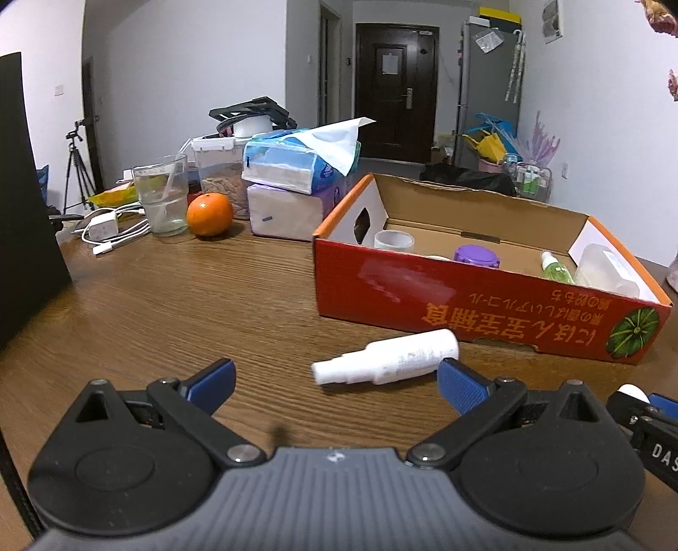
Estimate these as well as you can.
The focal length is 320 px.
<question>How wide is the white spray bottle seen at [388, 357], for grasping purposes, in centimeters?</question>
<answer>2.8 centimeters</answer>
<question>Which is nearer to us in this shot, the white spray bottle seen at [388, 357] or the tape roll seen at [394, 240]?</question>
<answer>The white spray bottle</answer>
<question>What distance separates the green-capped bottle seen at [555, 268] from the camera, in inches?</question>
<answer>11.2 inches</answer>
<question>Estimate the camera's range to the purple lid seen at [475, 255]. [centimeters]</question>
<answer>32.8 centimeters</answer>
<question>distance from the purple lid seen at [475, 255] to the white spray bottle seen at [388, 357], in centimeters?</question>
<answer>19.5 centimeters</answer>
